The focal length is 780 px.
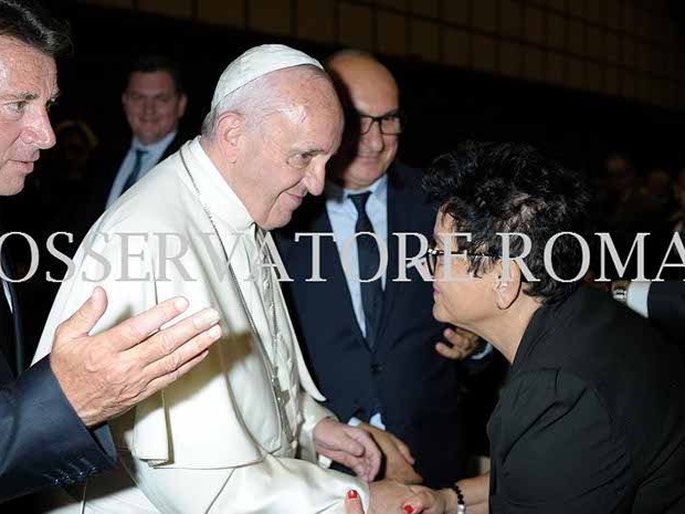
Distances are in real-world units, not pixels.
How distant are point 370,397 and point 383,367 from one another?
0.36 ft

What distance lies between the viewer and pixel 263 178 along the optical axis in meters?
2.02

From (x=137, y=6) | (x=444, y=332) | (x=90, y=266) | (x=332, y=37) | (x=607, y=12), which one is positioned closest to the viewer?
(x=90, y=266)

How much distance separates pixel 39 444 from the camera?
1.29 meters

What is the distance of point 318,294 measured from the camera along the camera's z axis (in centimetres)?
266

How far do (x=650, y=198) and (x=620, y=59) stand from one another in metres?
5.47

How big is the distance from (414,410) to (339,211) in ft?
2.47

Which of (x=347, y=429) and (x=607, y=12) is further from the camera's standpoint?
(x=607, y=12)

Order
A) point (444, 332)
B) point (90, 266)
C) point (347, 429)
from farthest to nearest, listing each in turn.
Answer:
point (444, 332)
point (347, 429)
point (90, 266)

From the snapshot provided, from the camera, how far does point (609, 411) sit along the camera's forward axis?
156 cm

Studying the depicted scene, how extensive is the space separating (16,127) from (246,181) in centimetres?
62

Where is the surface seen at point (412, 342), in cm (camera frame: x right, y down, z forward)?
(24, 29, 270)

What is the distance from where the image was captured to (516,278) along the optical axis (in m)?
1.85

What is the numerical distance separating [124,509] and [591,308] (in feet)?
3.89

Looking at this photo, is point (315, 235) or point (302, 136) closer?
point (302, 136)

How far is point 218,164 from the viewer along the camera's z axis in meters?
2.05

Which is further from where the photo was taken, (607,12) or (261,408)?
(607,12)

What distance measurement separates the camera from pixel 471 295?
6.37ft

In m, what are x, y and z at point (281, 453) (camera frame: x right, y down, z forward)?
(-0.16, 0.51, 2.00)

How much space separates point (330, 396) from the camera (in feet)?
8.71

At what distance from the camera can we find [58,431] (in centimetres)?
129

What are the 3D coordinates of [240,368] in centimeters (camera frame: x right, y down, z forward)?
(-25, 27, 190)

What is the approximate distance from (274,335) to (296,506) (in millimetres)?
542
